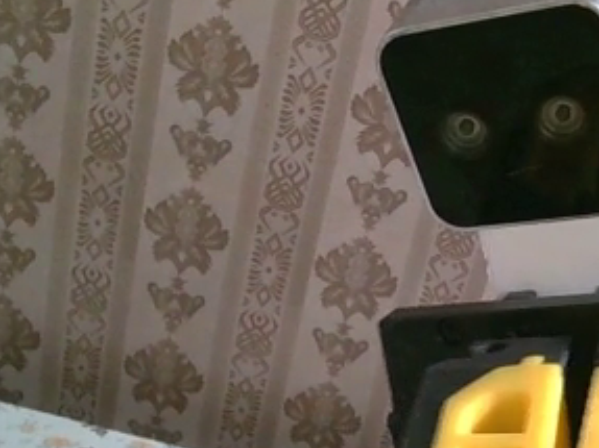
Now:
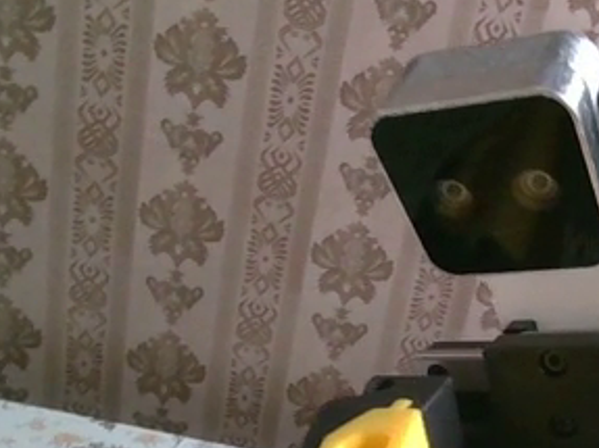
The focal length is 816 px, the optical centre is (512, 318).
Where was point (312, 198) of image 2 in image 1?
[318, 211]
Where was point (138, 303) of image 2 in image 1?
[139, 308]
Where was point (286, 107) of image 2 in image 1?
[297, 117]
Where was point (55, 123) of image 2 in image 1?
[65, 125]
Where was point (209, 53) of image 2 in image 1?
[222, 60]
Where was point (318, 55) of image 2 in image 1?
[331, 66]
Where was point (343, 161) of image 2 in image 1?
[351, 174]
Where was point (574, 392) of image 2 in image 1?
moved
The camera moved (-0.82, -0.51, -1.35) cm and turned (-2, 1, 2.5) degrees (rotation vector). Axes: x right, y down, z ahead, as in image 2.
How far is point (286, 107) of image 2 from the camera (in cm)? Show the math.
Match in image 1: (297, 117)
Lens distortion: small
With the camera's turn undone = (297, 117) rotated by (2, -1, -2.5) degrees = (270, 96)
Shift in x = 270 - 286 = -16 px
Pixels from centre = 270 - 512 = -242 px
Depth = (focal length × move right - pixels from centre × move ahead) / shift = (816 × (-0.82) - (-242) × (-1.35)) / (-16) = (-669.12 - 326.7) / (-16) = -995.82 / (-16) = 62.2 cm
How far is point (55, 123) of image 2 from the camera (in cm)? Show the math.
Match in image 1: (65, 125)
Lens distortion: small
With the camera's turn undone = (65, 125) rotated by (2, -1, -2.5) degrees = (34, 113)
Shift in x = 34 - 55 = -21 px
Pixels from centre = 34 - 512 = -478 px
Depth = (focal length × move right - pixels from centre × move ahead) / shift = (816 × (-0.82) - (-478) × (-1.35)) / (-21) = (-669.12 - 645.3) / (-21) = -1314.42 / (-21) = 62.6 cm
